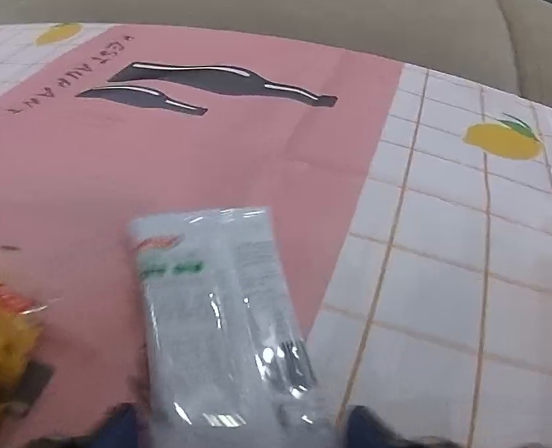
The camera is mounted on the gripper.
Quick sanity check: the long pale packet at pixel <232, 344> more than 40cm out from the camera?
no
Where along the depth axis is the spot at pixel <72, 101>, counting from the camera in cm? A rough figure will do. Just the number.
33
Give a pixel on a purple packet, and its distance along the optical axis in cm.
not found
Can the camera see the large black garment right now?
no
